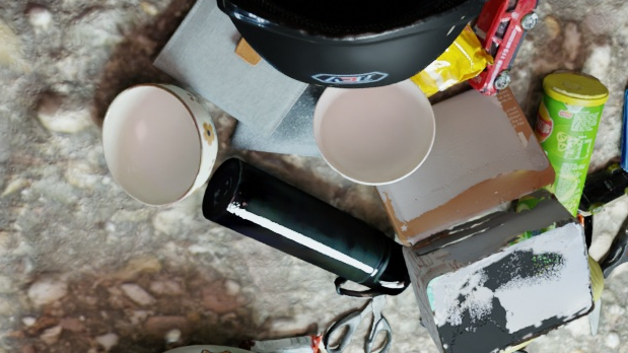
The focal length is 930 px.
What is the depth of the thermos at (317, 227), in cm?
98.2
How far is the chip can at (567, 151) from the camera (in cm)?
104.9
